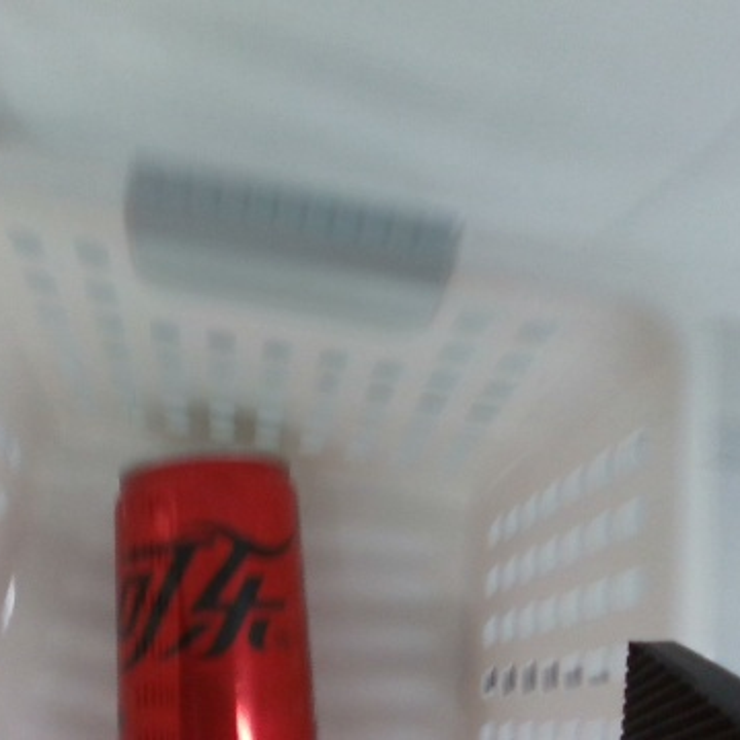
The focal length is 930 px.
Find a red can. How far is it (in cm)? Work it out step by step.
Pixel: (208, 597)
Endpoints: (118, 600), (305, 597)
Size in pixels = sqrt((305 - 118)**2 + (600 - 597)**2) = 187 px
True size ~ 5.4 cm
Depth = focal length * true size / size in pixels = 930 * 5.4 / 187 = 26.9 cm
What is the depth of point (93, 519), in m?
0.318
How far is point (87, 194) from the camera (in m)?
0.228
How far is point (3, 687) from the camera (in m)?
0.303
